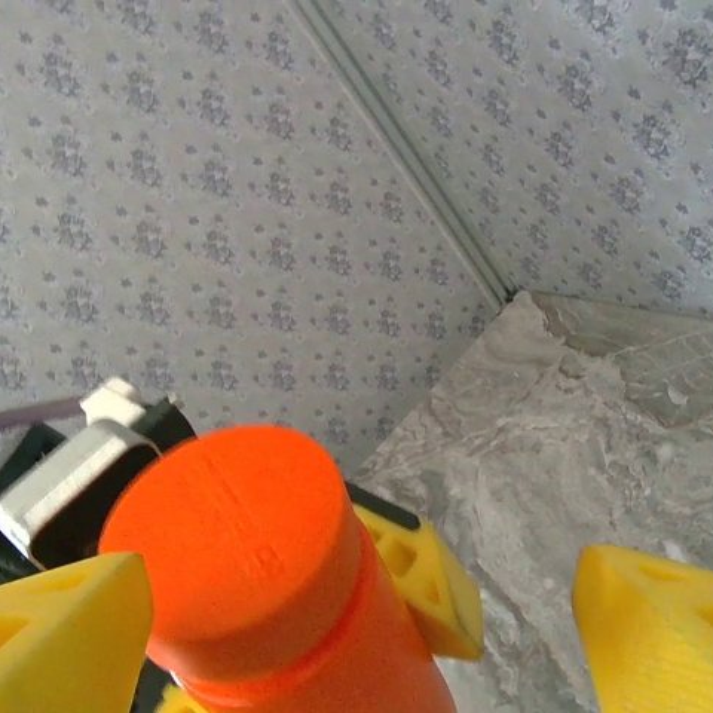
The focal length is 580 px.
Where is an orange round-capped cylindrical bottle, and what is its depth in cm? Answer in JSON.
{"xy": [282, 617], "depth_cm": 9.9}
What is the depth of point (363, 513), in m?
0.19
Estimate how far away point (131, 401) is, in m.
0.19
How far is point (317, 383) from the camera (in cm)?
86.9
